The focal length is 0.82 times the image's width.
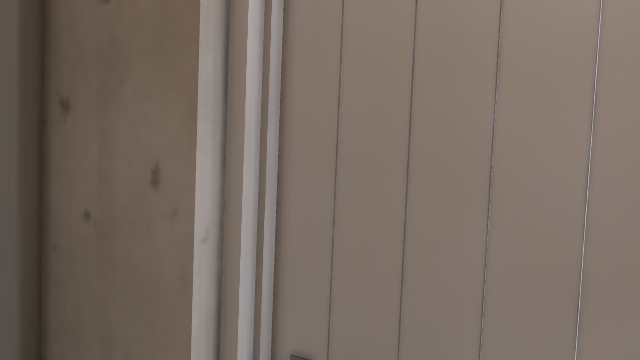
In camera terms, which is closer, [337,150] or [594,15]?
[594,15]

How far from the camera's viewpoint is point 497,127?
58.7 cm

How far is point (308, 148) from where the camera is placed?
0.704 meters

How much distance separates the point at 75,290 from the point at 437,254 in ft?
1.695

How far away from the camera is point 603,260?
541 mm

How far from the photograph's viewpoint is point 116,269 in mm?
721

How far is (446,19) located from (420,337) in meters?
0.377

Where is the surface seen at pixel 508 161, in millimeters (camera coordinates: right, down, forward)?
(208, -20, 582)

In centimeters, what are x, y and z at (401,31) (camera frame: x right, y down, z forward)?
(9.8, -17.9, 63.7)

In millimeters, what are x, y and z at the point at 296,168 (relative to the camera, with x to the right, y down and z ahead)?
(-32, -16, 715)

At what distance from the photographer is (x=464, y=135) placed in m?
0.605

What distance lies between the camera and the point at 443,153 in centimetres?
61.7

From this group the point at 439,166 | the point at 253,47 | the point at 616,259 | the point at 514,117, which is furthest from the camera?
the point at 253,47

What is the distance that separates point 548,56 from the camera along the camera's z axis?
1.835 ft

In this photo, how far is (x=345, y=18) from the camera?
2.204 feet

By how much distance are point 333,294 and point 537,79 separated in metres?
0.359

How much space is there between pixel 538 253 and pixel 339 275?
245mm

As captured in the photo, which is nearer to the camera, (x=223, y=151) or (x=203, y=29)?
(x=203, y=29)

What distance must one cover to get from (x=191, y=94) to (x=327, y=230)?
9.60 inches

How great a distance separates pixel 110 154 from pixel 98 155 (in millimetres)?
24

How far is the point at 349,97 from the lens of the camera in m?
0.673

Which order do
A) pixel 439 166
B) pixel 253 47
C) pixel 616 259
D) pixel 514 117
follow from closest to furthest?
pixel 616 259
pixel 514 117
pixel 439 166
pixel 253 47

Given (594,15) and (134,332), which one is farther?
(134,332)
